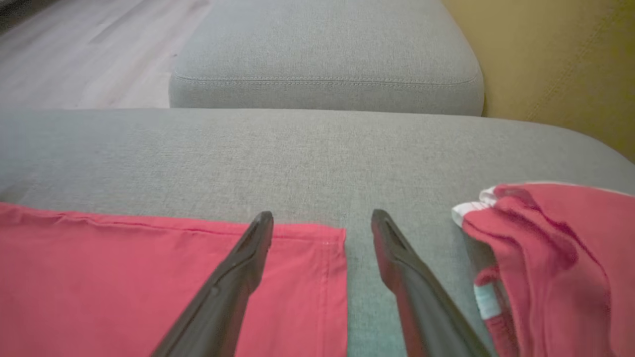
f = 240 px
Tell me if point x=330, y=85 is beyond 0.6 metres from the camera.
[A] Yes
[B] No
B

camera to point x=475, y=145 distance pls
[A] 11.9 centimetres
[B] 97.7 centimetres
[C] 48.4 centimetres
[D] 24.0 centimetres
D

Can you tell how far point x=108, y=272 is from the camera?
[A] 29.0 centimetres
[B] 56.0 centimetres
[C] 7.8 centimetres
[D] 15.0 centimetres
D

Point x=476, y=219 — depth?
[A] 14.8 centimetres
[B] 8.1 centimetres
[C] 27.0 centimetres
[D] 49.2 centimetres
A

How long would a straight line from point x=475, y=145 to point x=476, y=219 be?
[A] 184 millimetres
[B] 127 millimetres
B

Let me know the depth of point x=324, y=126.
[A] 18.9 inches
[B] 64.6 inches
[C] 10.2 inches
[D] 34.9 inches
C

